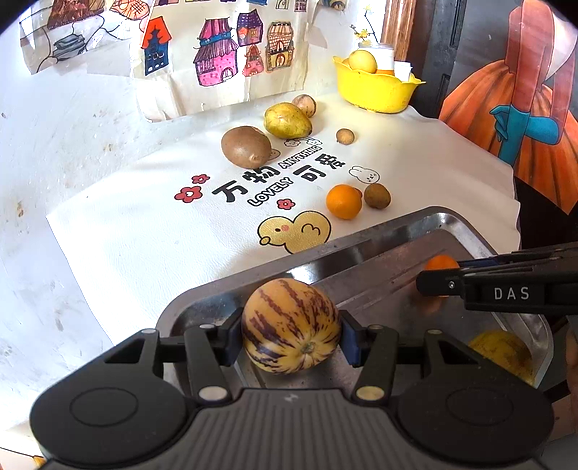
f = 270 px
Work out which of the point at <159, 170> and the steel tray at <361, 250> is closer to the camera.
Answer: The steel tray at <361, 250>.
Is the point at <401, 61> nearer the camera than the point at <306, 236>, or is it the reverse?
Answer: The point at <306, 236>.
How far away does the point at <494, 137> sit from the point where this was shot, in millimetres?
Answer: 623 mm.
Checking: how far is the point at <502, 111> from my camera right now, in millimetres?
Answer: 553 mm.
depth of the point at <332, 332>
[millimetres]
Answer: 120 mm.
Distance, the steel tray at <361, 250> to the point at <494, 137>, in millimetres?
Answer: 818 mm.
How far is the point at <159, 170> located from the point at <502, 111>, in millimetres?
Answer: 926 mm.
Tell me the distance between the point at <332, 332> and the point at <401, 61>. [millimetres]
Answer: 708 mm.
